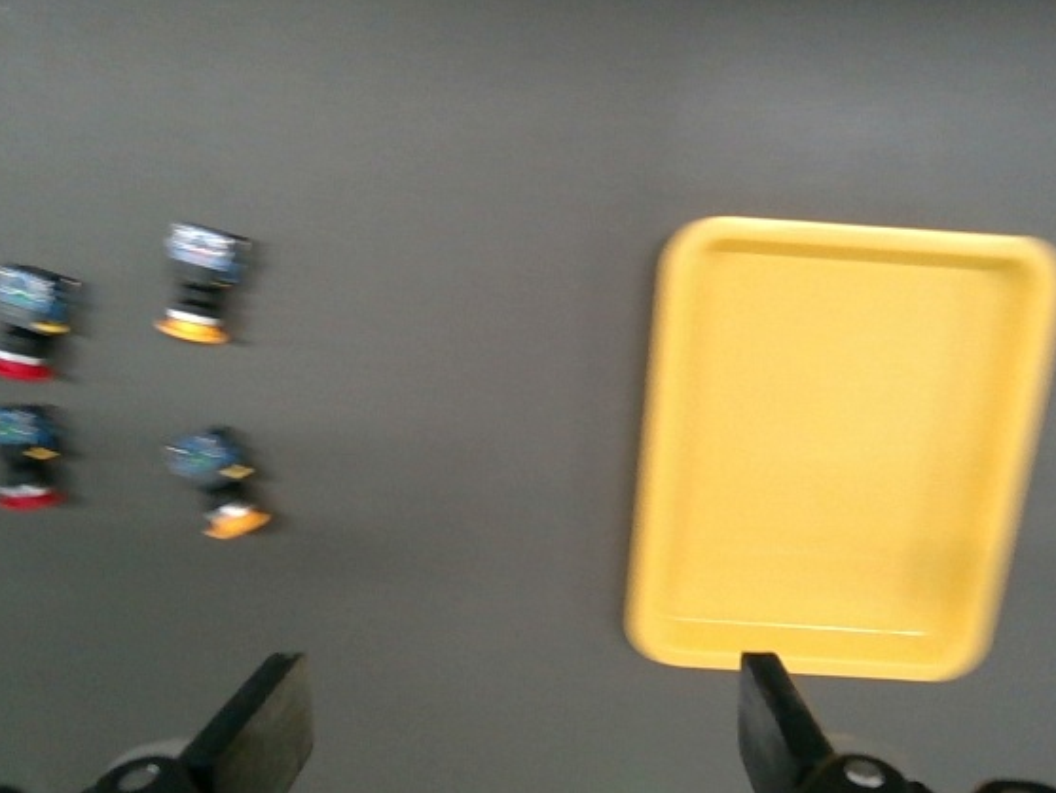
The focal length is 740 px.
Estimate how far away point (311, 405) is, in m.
0.544
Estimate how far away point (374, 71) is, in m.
0.485
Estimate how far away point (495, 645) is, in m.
0.591
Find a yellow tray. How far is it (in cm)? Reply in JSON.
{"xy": [846, 393], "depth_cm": 52.9}
